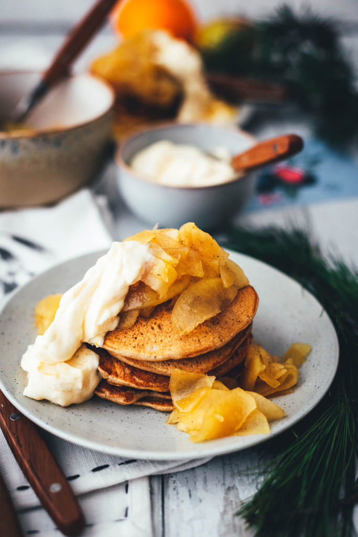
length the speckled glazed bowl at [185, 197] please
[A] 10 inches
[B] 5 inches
B

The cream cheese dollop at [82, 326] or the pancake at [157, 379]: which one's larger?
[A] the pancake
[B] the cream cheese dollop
B

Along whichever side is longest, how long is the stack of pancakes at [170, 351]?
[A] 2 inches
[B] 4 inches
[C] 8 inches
B

